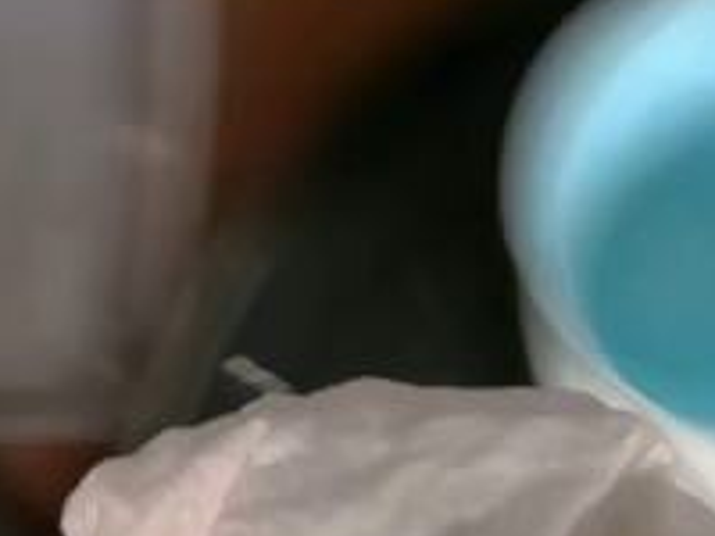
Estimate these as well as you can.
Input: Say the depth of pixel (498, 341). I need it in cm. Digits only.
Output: 26.6
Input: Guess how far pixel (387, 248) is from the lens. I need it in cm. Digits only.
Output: 27.2
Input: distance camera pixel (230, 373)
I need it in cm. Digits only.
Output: 26.9
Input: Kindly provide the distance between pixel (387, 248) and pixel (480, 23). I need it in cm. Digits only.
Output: 6.0
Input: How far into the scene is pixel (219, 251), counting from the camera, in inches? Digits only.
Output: 10.8
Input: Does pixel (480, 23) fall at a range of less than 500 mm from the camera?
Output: yep
